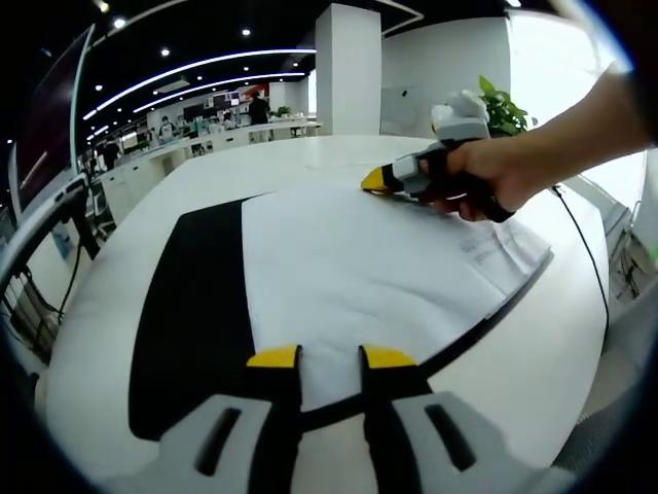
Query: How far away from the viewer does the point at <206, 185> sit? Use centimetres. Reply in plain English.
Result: Seen from the camera, the point at <206, 185> lies at a depth of 40.0 cm.
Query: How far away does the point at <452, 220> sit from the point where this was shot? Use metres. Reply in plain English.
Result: Seen from the camera, the point at <452, 220> lies at a depth of 0.235 m.
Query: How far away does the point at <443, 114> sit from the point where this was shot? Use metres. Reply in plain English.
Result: The point at <443, 114> lies at roughly 0.189 m from the camera.
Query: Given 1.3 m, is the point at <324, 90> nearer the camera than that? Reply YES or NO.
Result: NO
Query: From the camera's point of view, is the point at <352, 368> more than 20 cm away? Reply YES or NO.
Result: NO
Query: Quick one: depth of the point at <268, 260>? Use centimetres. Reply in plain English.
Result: The point at <268, 260> is at a depth of 19.0 cm.
